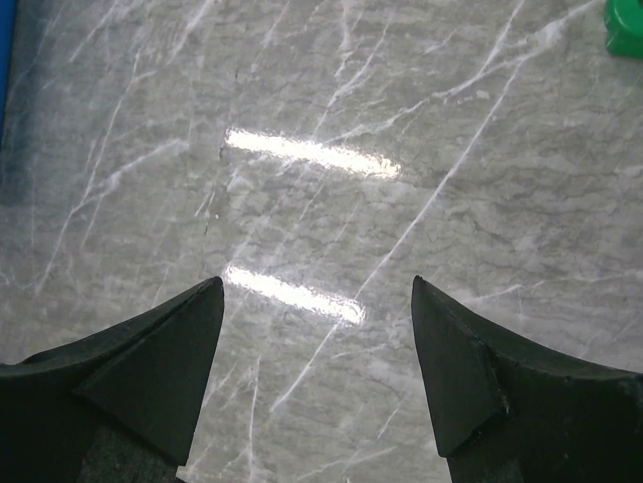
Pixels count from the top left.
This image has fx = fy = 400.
Now determine: the spot at column 491, row 305 or the spot at column 133, row 208, which is farther from the camera?

spot at column 133, row 208

which one closer to camera, the spot at column 379, row 357 or the spot at column 100, row 190?

spot at column 379, row 357

What's the camera's distance to the spot at column 6, row 203? I need it in cm. Roughly is fine. Leave out the unit.

43

What's the z-distance of the spot at column 242, row 404 from the camera? I need it in cm. Roughly is fine. Leave out the unit.

35

Quick one: depth of the spot at column 623, row 90? I need it in cm. Roughly is fine. Leave out the unit.

25

What's the length of the vector from the spot at column 379, row 357 to the spot at column 133, row 208? I need it in cm. Roughly is fine. Leave out the unit.

27

Using depth, how far is the spot at column 6, row 203 from the spot at column 623, row 90? I need it in cm. Roughly is fine. Leave out the unit.

58

